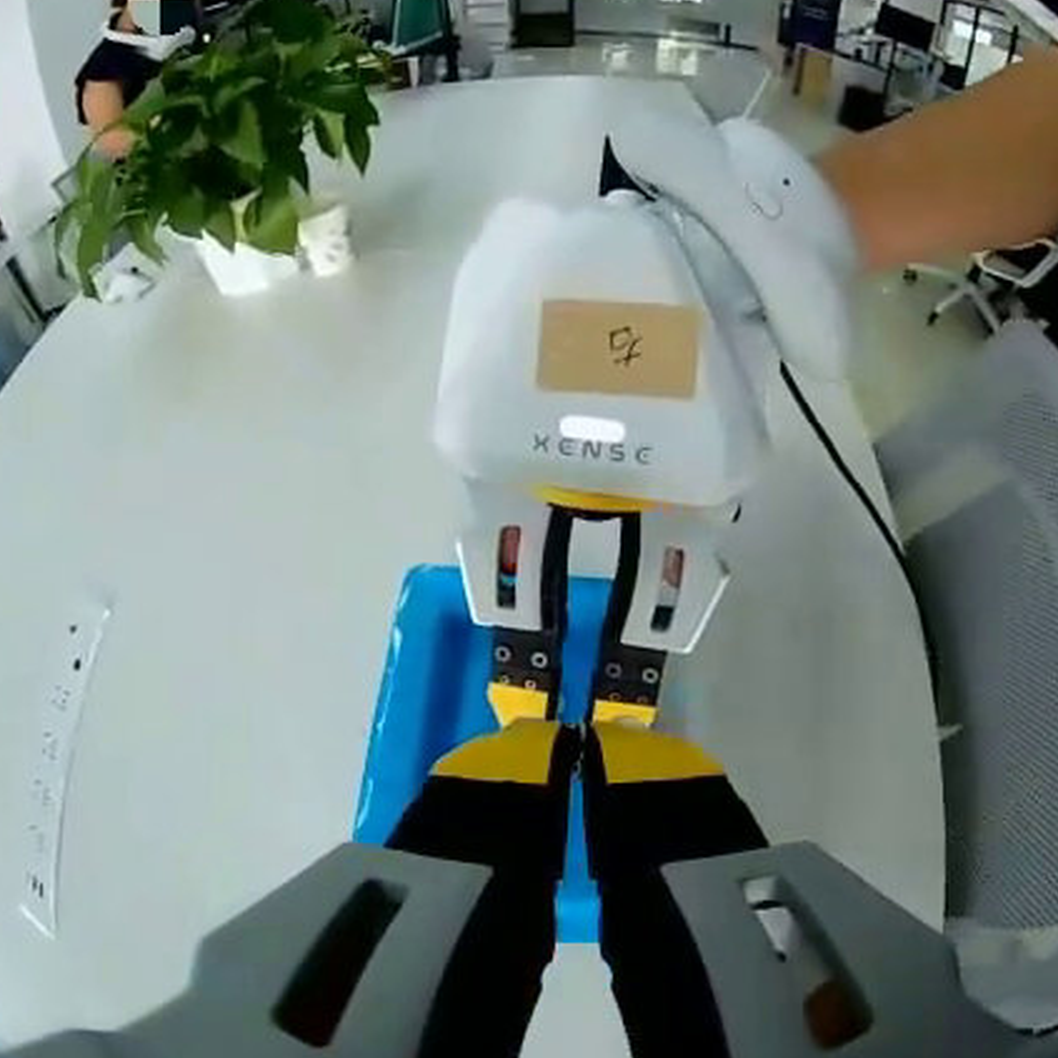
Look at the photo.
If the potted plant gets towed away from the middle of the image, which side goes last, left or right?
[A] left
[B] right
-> [B] right
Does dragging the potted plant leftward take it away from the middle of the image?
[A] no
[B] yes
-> [B] yes
